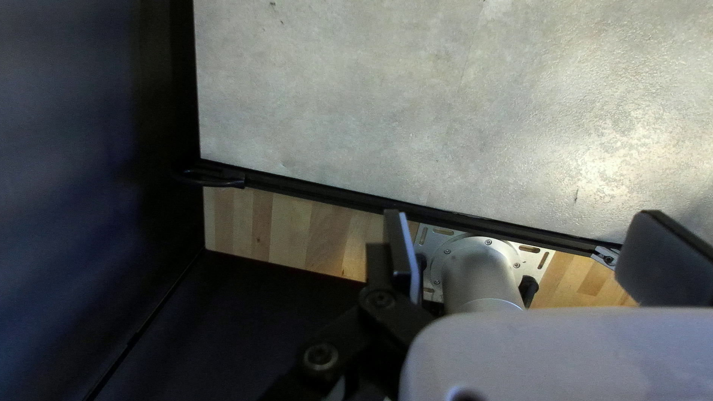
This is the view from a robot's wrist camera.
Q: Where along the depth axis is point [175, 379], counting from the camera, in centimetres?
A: Looks like 73.2 cm.
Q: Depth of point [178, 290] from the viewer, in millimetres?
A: Close to 902 mm.
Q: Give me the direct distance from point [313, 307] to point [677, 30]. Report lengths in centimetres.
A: Best guess: 76.6 cm.
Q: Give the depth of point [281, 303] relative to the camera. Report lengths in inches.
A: It's 35.0 in away.
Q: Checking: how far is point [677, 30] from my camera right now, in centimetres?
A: Roughly 39.5 cm from the viewpoint.
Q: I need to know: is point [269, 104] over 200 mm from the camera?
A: yep
